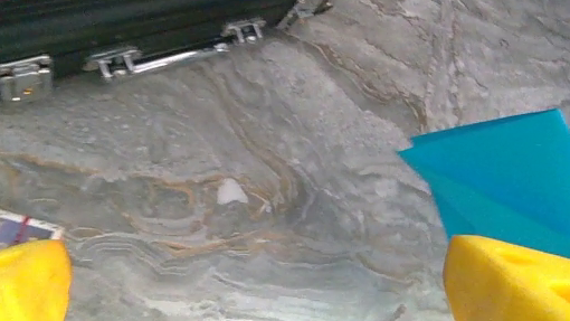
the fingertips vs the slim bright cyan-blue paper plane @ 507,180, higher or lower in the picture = lower
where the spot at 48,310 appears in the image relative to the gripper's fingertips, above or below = below
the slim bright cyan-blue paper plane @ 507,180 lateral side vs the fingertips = right
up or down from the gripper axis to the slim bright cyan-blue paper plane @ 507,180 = down
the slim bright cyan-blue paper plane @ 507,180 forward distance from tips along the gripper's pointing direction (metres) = 0.117
